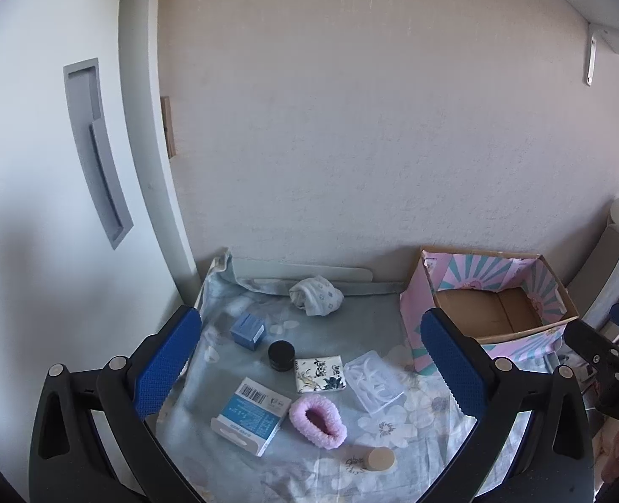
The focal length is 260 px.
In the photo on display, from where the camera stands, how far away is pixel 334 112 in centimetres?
28.8

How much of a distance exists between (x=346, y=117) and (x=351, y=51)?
3.42 inches

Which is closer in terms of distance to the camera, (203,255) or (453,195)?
(453,195)

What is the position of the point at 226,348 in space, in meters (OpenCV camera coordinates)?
(-0.118, 0.139, 0.340)

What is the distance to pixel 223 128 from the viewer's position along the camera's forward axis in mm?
302

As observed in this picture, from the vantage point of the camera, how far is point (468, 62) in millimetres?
197

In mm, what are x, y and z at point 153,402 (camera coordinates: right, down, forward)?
(-51, 51, 64)

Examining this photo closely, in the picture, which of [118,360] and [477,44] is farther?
[477,44]

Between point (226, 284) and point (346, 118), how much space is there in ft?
1.026

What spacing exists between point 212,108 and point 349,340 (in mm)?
370

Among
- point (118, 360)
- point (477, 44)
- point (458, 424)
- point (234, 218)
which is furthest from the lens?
point (234, 218)

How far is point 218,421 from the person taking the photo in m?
0.237

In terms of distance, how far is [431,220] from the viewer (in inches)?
13.51

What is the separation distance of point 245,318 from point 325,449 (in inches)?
8.19

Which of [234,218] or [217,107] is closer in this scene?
[217,107]

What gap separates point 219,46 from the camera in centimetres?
22.9

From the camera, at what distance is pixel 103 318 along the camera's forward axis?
227 mm

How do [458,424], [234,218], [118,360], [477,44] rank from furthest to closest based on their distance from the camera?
[234,218] → [458,424] → [477,44] → [118,360]

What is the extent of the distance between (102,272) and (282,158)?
0.880 ft

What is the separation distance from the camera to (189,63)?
237 mm

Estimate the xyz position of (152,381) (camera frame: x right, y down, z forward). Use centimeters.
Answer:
(-5.1, 4.3, 6.6)

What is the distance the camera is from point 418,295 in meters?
0.366

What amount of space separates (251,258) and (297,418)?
27.0 cm
